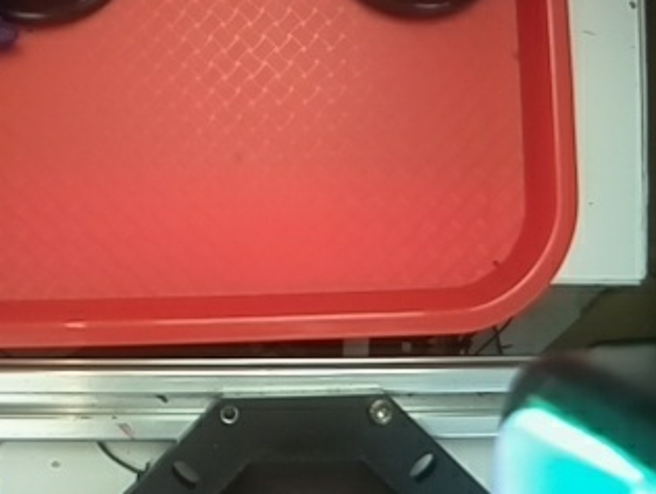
What's the distance from my viewpoint to point (134,388) in centimetres? No need to be exact. Tell me briefly.
From the viewpoint of this photo, point (134,388) is 28cm away.
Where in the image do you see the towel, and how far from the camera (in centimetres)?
I don't see any towel in this image.
Find the metal rail and give the pixel.
(36,388)
